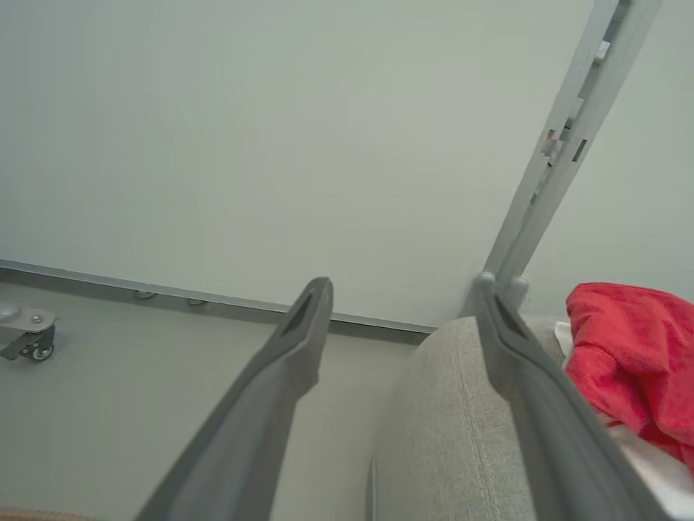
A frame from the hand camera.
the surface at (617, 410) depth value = 20.3 cm
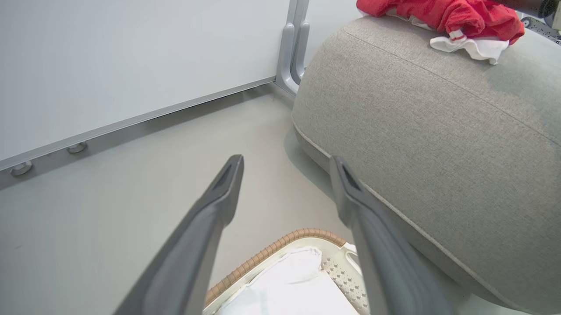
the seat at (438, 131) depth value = 28.3 cm
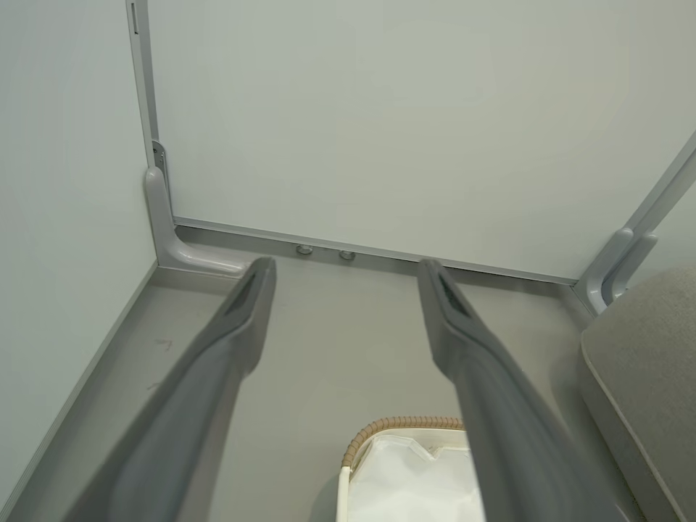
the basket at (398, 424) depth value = 41.1 cm
